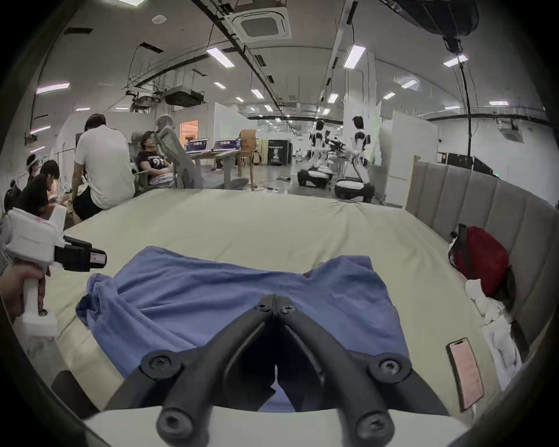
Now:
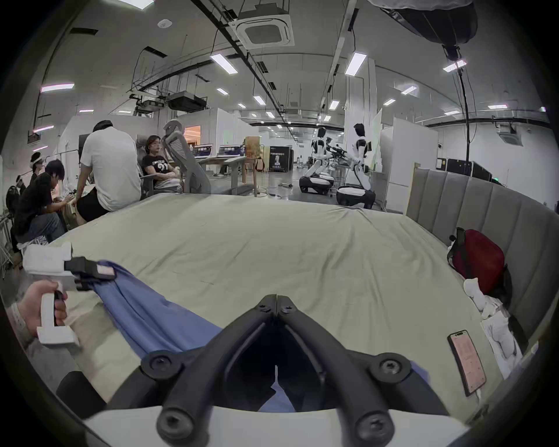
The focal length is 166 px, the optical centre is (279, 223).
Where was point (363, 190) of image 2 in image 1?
[362, 184]
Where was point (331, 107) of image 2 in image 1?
[330, 100]
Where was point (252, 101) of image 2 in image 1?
[250, 95]
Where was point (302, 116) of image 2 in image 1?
[301, 110]
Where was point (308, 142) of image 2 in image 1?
[307, 135]
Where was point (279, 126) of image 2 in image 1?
[277, 119]
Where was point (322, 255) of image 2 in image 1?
[314, 251]
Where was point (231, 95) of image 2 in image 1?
[229, 89]
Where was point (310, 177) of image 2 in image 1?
[308, 170]
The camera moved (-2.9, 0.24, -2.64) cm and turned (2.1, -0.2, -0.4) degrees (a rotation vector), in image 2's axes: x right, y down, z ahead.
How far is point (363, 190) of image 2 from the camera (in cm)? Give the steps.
Match in image 1: (362, 184)
Lens distortion: too large to triangulate
Estimated depth ≈ 264.7 cm
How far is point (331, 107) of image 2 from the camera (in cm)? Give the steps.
Match in image 1: (330, 100)
Lens distortion: too large to triangulate
Estimated depth ≈ 565.7 cm
